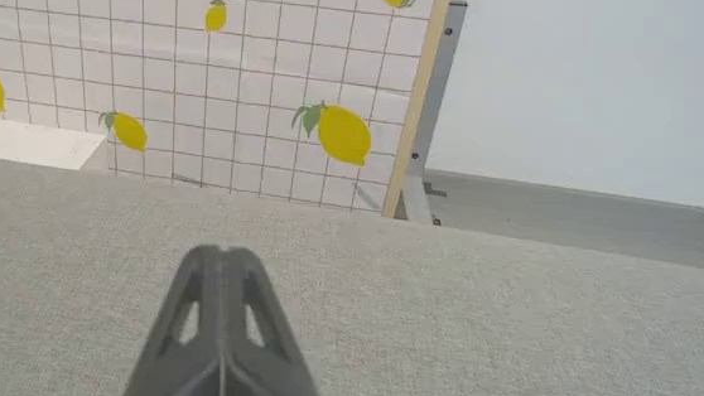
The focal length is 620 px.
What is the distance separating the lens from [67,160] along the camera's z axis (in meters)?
0.799

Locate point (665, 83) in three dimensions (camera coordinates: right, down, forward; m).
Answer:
(0.441, -0.163, 1.021)

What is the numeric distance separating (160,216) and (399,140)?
1.729 ft

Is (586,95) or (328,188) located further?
(586,95)

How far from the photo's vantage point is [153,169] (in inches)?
35.00

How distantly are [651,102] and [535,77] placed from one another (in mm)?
168

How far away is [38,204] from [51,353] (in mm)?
137

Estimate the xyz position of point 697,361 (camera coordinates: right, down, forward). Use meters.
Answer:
(0.176, 0.086, 0.371)

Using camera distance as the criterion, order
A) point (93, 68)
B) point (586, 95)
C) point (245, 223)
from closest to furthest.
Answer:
point (245, 223), point (93, 68), point (586, 95)

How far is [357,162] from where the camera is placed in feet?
2.903

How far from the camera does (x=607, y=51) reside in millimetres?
996

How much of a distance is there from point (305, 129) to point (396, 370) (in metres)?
0.589

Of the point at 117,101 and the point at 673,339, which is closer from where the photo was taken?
the point at 673,339

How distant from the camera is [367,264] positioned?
380mm

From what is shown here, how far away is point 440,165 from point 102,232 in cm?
79.7

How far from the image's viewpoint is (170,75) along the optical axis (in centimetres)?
82.7

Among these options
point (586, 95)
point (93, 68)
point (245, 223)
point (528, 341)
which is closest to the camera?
point (528, 341)

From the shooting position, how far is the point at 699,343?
1.269 feet

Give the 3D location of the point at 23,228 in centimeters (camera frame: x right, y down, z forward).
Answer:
(-19.2, 1.9, 33.9)

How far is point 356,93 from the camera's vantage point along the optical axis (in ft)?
2.748

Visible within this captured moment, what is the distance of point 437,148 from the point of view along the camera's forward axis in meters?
1.076

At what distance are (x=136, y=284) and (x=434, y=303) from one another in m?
0.163

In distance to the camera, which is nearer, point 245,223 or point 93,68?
point 245,223
